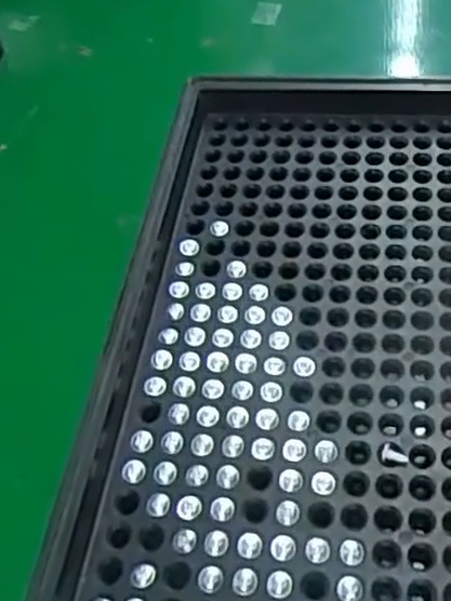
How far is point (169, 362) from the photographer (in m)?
0.17

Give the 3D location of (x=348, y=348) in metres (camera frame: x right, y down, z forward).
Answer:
(0.026, 0.010, 0.163)

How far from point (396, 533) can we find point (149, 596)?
0.04 metres

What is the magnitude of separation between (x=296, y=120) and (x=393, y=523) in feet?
0.35

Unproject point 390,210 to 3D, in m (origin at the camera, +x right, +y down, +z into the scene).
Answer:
(0.039, -0.021, 0.181)

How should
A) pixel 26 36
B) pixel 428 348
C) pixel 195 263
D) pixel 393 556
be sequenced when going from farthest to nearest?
pixel 26 36 > pixel 195 263 > pixel 428 348 > pixel 393 556

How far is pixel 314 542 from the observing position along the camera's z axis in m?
0.14

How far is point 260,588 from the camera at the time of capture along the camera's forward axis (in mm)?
140

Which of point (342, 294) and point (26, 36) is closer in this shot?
point (342, 294)

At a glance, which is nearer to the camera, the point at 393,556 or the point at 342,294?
the point at 393,556

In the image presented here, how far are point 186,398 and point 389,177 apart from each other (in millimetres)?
73

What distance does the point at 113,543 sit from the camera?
0.15 m

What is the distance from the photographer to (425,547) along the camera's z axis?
139 mm

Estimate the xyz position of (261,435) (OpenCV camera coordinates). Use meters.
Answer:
(0.007, 0.026, 0.156)

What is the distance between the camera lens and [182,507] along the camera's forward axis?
0.15 metres

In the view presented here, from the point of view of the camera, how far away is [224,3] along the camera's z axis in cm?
26.1

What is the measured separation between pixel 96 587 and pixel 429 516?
0.06 m

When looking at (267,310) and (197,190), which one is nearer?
(267,310)

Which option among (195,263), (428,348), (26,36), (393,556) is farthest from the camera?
(26,36)

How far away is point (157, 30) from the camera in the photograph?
10.24 inches

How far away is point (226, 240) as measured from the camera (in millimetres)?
184
